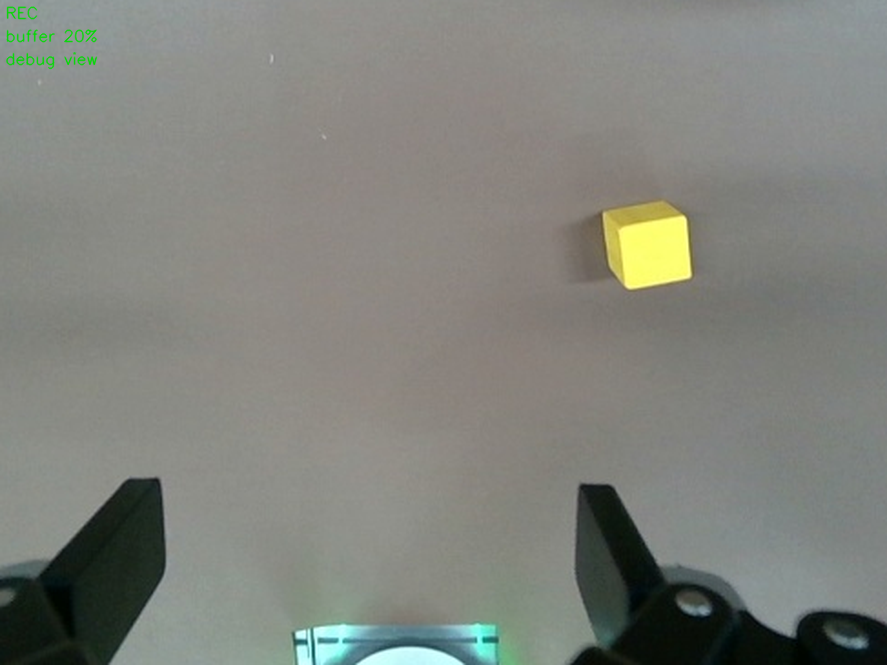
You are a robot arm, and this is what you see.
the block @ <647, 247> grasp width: 0.062 m.
